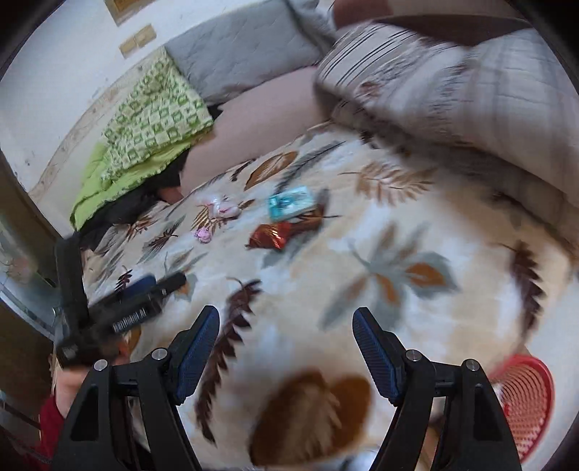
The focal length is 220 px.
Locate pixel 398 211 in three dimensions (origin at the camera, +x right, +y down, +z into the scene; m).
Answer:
(0.161, -0.055, 0.286)

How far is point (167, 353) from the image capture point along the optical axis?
63 millimetres

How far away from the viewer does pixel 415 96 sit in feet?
0.841

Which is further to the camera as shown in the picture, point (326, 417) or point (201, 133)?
point (201, 133)

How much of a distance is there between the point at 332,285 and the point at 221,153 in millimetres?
575

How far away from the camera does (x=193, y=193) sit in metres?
0.632

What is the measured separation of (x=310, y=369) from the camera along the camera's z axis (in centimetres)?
19.9

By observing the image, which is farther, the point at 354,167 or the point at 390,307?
the point at 354,167

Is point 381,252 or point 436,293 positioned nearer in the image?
point 436,293

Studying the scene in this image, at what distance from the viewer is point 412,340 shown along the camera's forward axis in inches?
7.00

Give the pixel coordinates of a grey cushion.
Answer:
(238,54)

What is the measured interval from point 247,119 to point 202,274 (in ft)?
1.664

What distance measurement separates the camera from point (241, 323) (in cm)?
26.3

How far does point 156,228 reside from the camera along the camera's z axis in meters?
0.578

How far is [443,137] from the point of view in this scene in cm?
24.1

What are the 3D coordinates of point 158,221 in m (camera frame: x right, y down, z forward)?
(-0.397, -0.089, 0.609)

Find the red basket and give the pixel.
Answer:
[524, 398]

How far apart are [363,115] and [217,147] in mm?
442

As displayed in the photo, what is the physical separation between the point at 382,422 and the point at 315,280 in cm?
18.3
